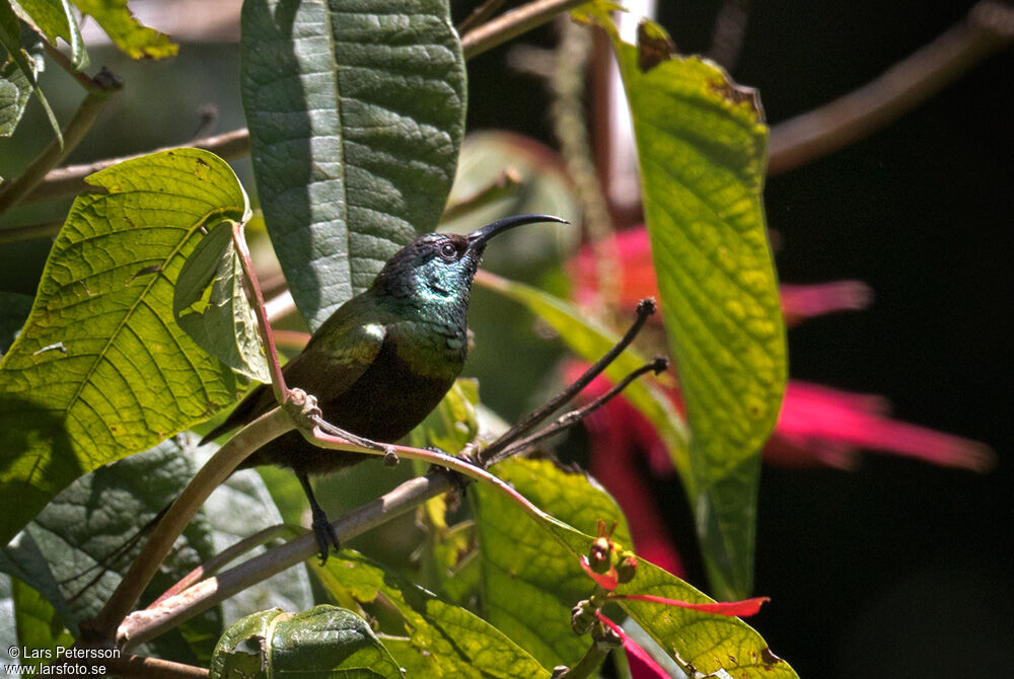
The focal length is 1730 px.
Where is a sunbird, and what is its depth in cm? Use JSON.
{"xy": [380, 358], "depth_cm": 40.8}
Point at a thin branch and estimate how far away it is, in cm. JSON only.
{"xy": [308, 541], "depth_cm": 34.1}
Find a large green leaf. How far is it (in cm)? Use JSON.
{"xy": [711, 283], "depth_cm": 42.9}
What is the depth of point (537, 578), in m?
0.40
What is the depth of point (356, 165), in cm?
35.0
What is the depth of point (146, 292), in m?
0.34
